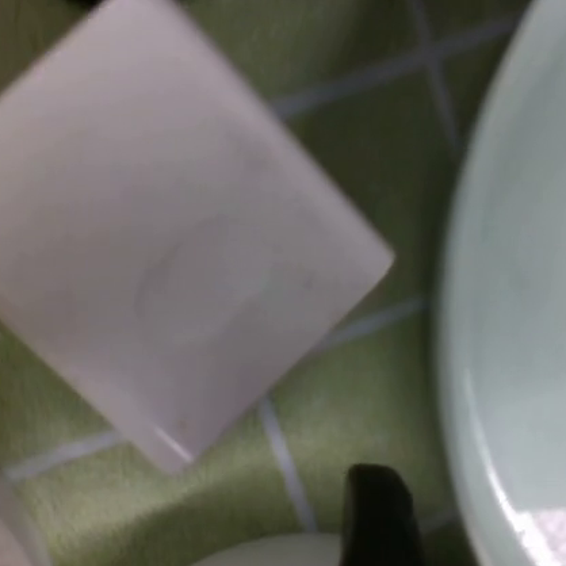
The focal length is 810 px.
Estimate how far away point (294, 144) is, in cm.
12.1
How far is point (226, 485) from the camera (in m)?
0.156
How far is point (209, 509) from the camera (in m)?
0.156
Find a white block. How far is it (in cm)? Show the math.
Pixel: (133, 213)
Endpoints: (13, 85), (279, 376)
Size in pixels = √((279 − 13)² + (376 − 85)²) = 394 px
Actual size ≈ 5.6 cm
Distance = focal length × actual size ÷ size in pixels = 810 × 5.6 ÷ 394 = 11.5 cm
